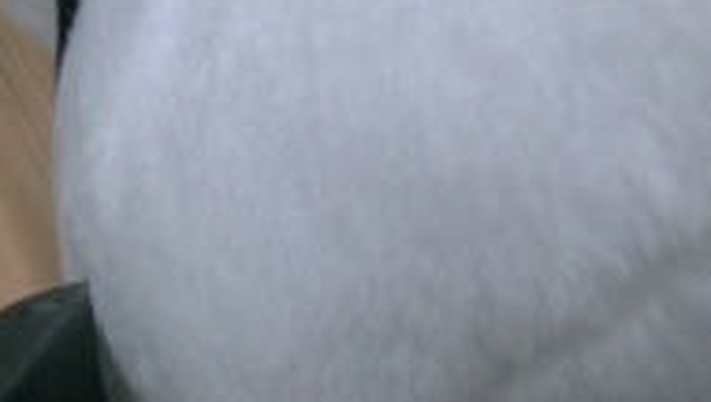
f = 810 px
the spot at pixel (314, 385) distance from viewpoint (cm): 7
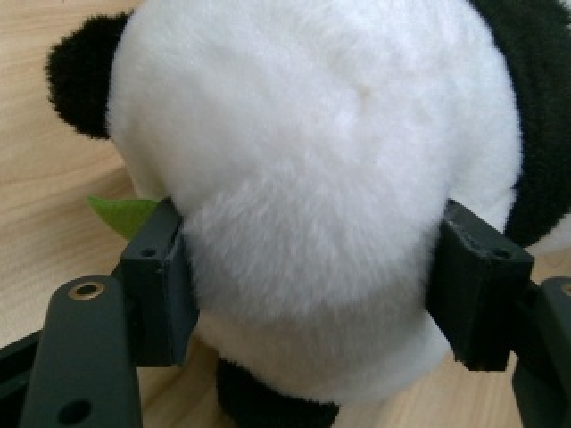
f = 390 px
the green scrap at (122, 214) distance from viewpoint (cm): 11
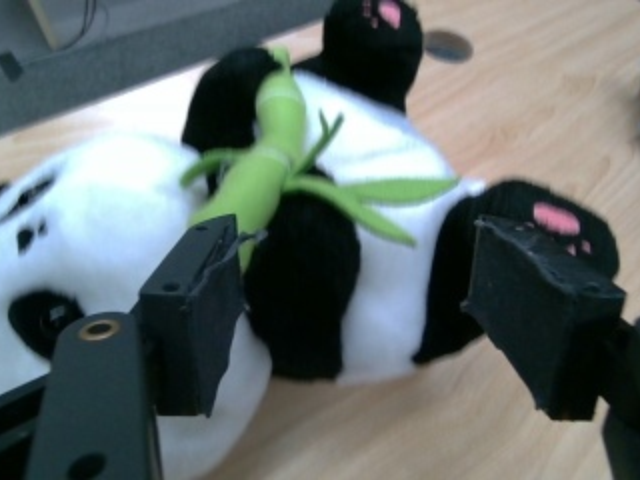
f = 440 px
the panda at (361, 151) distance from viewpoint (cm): 16
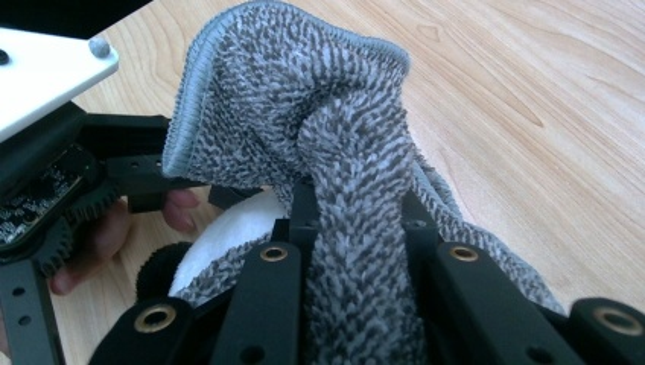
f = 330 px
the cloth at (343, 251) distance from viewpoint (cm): 7
